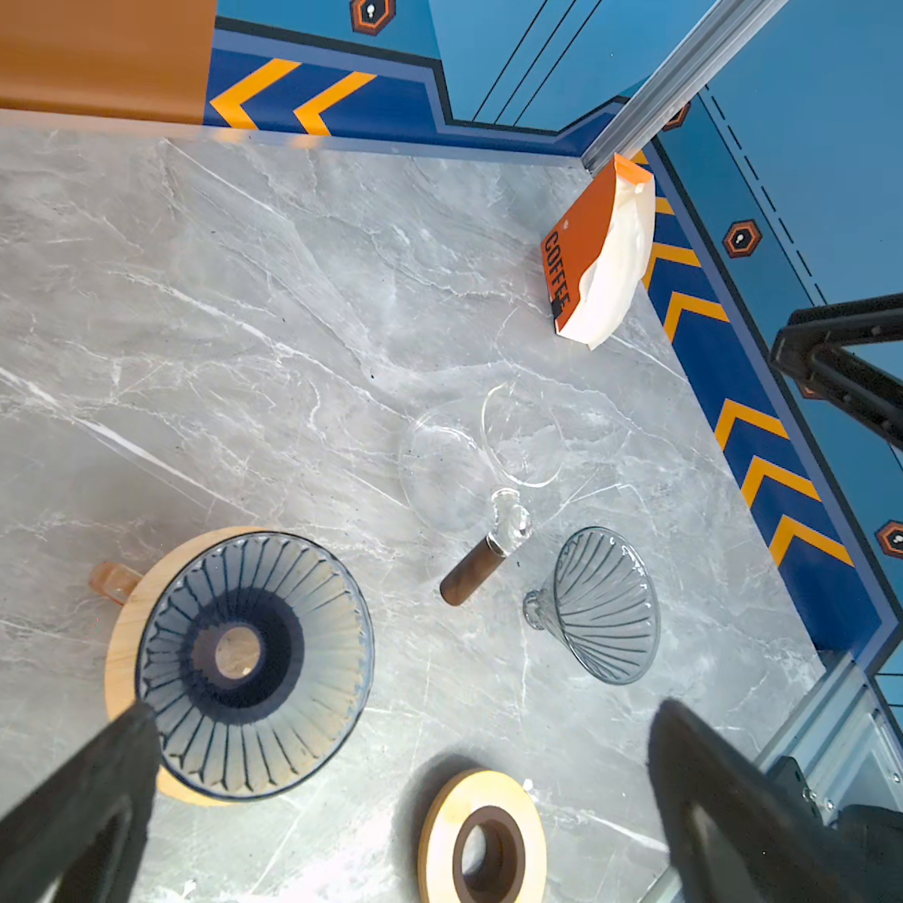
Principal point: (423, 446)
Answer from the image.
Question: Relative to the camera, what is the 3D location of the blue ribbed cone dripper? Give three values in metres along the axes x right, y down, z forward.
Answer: (-0.071, 0.125, 0.230)

